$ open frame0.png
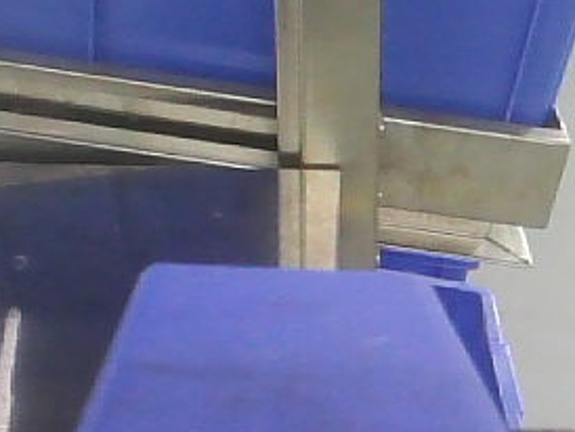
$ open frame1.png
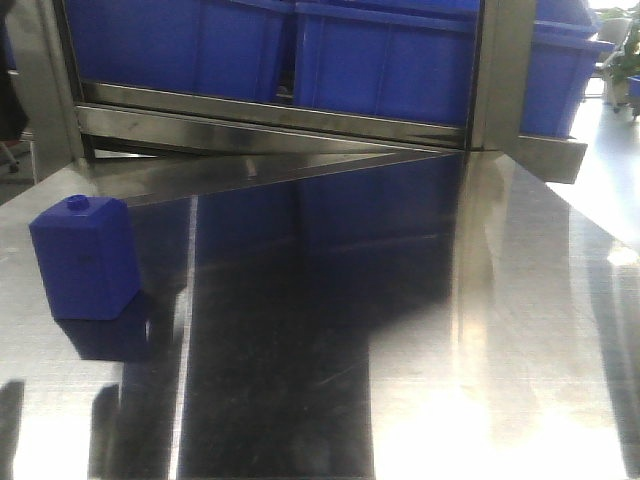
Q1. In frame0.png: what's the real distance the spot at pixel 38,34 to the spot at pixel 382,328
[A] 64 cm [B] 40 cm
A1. [A]

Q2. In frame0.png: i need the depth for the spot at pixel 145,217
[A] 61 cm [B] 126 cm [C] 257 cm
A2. [A]

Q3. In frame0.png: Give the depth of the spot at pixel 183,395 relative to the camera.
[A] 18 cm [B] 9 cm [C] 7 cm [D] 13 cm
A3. [B]

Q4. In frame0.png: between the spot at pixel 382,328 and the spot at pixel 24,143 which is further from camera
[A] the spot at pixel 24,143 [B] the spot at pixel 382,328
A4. [A]

